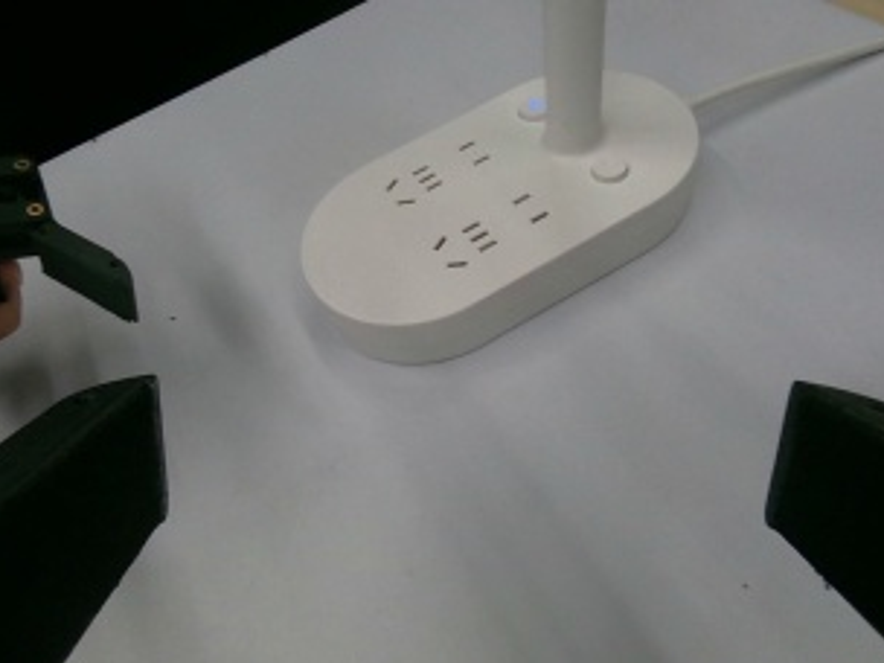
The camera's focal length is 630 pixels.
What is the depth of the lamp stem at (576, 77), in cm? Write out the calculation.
True size ≈ 2.1 cm
Edges: (545, 77), (600, 77)
Size in the image = 600 - 545 = 55 px
Depth = focal length * true size / size in the image = 630 * 2.1 / 55 = 24.1 cm
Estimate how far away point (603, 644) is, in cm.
19.2
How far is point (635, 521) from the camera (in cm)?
20.9
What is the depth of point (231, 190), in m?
0.352
